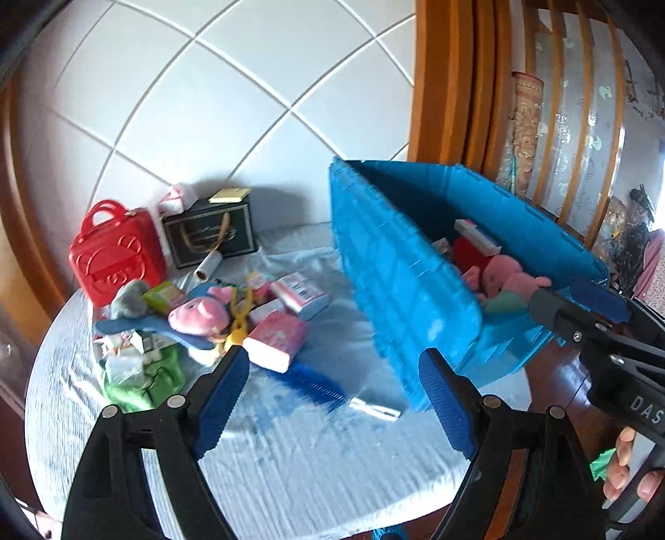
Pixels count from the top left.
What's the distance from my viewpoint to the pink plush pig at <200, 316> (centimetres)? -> 43.6 cm
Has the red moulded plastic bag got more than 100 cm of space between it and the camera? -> no
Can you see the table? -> yes
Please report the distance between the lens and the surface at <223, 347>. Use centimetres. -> 47.9 cm
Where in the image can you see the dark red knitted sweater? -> dark red knitted sweater not visible
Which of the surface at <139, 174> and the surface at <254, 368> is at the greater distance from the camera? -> the surface at <139, 174>
